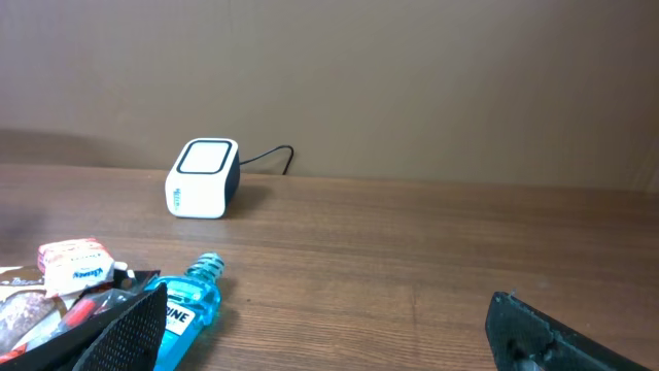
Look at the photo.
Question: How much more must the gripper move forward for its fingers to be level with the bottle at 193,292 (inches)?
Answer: 6.4 in

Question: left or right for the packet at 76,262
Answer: left

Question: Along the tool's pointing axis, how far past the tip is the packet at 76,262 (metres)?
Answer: 0.188 m

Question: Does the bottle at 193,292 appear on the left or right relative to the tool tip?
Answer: left

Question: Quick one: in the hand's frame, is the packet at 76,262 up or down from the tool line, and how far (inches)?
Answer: 5.2 in down

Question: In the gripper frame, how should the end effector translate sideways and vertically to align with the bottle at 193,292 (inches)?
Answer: 4.8 in left, 5.7 in down

